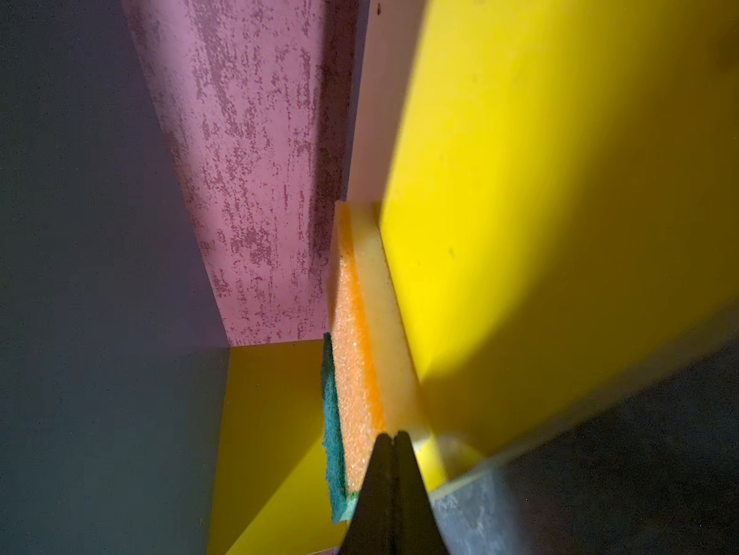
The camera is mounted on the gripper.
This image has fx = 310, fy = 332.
Is the orange-topped sponge located at (354, 336) more in the foreground than the surface at (464, 117)?
No
Is the surface at (104, 285) more in the foreground than the surface at (585, 472)?
No
Is the surface at (337, 446) more in the foreground than the surface at (126, 441)?
No
Is the surface at (230, 395) more in the foreground than the surface at (257, 45)?
No
Kindly provide the distance between the surface at (230, 395) and the orange-topped sponge located at (354, 336). In cm, please.
About 29 cm apart.
Distance from the surface at (464, 117) to the surface at (104, 285) in cm?
Somewhere around 17 cm.
